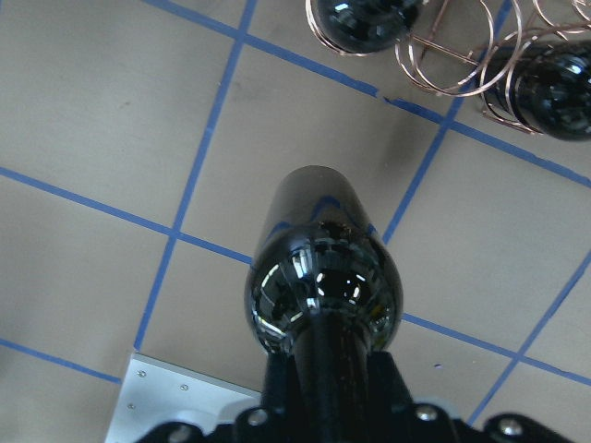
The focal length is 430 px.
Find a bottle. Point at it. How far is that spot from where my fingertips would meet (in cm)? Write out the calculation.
Where the fingertips would meet: pixel (329, 379), depth ≈ 16.0 cm
Bottle: pixel (548, 96), depth ≈ 29.8 cm
Forward = object depth - fingertip depth = 29.8 - 16.0 = 13.8 cm
Right of the fingertips ≈ 16.3 cm
Down from the fingertips ≈ -14.6 cm
Straight-line distance = √(forward² + right² + down²) = √(13.8² + 16.3² + (-14.6)²) = 25.9 cm
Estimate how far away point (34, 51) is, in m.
0.448
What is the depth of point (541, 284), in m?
0.527
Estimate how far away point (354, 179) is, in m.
0.487
